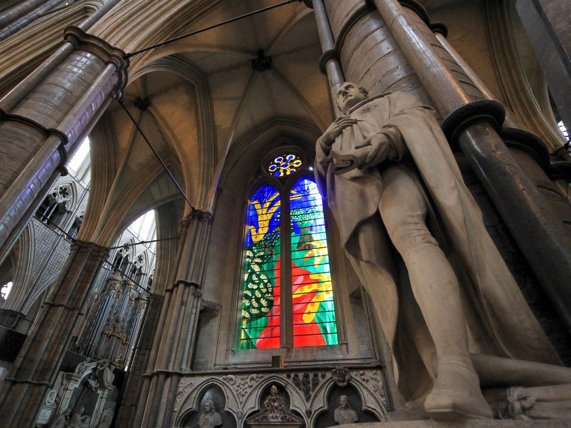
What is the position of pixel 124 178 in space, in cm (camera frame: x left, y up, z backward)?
(484, 107, -1015)

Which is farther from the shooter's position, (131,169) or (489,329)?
(131,169)

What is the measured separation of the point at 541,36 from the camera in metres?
1.40

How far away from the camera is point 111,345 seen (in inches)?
513

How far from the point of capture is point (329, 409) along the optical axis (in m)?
4.87

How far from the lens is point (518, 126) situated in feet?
6.15

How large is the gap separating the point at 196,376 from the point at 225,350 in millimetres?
1072

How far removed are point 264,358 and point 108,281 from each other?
1051 centimetres

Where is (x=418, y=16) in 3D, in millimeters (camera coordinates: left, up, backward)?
(-1099, 1637, -2805)

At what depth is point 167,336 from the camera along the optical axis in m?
6.06

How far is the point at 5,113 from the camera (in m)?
3.49

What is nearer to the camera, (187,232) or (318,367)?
(318,367)

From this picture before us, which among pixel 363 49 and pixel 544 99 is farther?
pixel 544 99

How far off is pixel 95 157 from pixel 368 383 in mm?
9445

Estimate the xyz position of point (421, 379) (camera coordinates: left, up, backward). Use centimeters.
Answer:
(-50, -61, -125)

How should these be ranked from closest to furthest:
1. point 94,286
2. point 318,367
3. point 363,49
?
1. point 363,49
2. point 318,367
3. point 94,286

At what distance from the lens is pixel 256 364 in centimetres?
629

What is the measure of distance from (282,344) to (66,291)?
5.23 m

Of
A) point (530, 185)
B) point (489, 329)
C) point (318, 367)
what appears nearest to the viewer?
point (489, 329)

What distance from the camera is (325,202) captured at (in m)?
8.16

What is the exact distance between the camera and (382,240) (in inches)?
52.4

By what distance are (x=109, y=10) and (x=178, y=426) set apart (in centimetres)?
679

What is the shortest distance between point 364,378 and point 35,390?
6.39 meters
